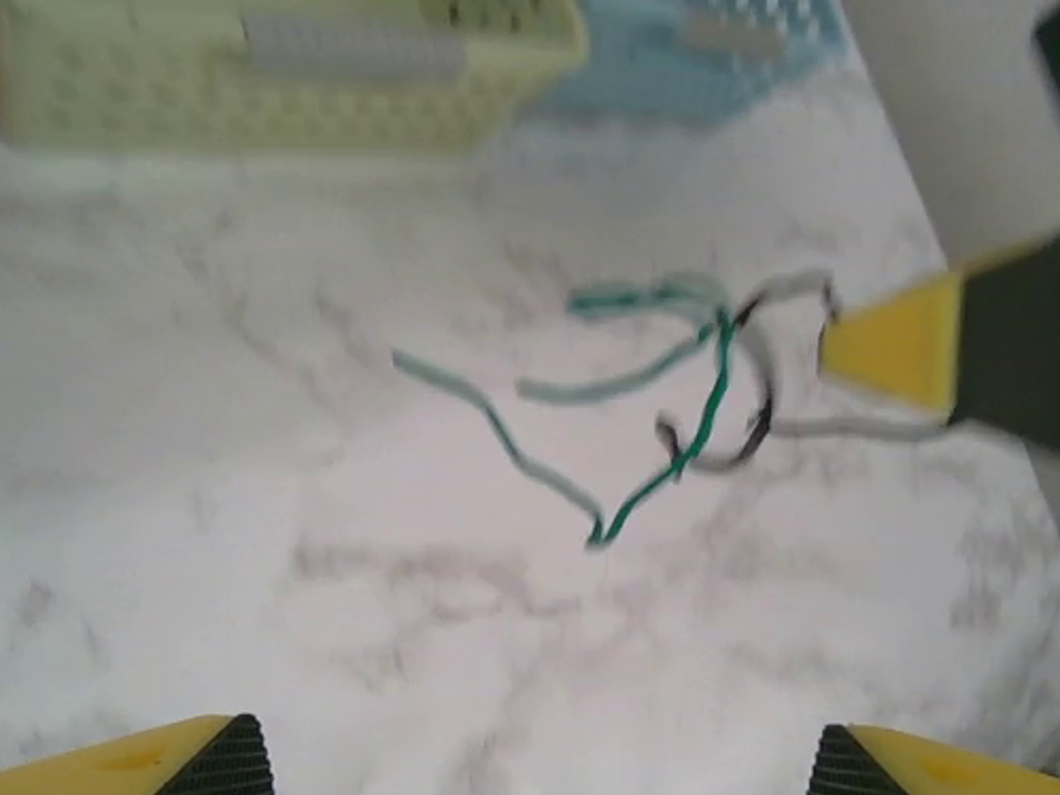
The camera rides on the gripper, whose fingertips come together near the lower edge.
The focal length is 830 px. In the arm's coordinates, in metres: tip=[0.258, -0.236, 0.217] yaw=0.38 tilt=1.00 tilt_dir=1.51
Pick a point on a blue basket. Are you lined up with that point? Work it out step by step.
Blue basket: at (699, 62)
Where the gripper would land if lowered vertically: (182, 788)
Error right in the picture ≈ 0.178 m
Error up in the picture ≈ 0.347 m
Picture right, in the arm's axes = (cos(yaw), sin(yaw)) = (cos(0.38), sin(0.38)) = (0.929, 0.371)
Picture up, in the arm's axes = (-sin(yaw), cos(yaw)) = (-0.371, 0.929)
Move = error right × picture right + error up × picture up = 0.178 × (0.929, 0.371) + 0.347 × (-0.371, 0.929) = (0.037, 0.388) m
New position = tip + move = (0.258, -0.236) + (0.037, 0.388) = (0.295, 0.152) m
Length of the move = √(0.037² + 0.388²) = 0.390 m
Lined up (within 0.02 m)? 0.390 ≥ 0.02, so no
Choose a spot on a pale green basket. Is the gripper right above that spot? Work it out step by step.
Pale green basket: at (115, 75)
Where the gripper would land if lowered vertically: (182, 788)
Error right in the picture ≈ -0.062 m
Error up in the picture ≈ 0.203 m
Picture right, in the arm's axes = (cos(yaw), sin(yaw)) = (cos(0.38), sin(0.38)) = (0.929, 0.371)
Picture up, in the arm's axes = (-sin(yaw), cos(yaw)) = (-0.371, 0.929)
Move = error right × picture right + error up × picture up = -0.062 × (0.929, 0.371) + 0.203 × (-0.371, 0.929) = (-0.133, 0.166) m
New position = tip + move = (0.258, -0.236) + (-0.133, 0.166) = (0.125, -0.070) m
Length of the move = √((-0.133)² + 0.166²) = 0.213 m
Lined up (within 0.02 m)? 0.213 ≥ 0.02, so no
